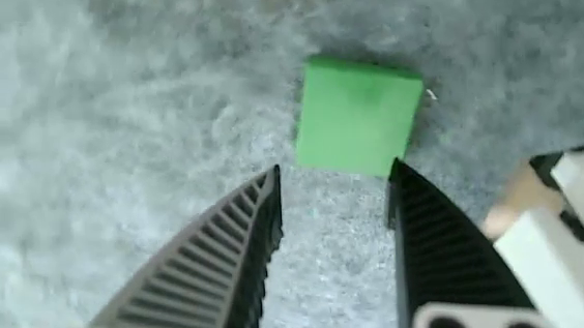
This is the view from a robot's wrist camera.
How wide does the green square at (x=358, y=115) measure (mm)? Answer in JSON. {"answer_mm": 35}
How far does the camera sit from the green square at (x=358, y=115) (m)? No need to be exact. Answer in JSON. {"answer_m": 0.15}
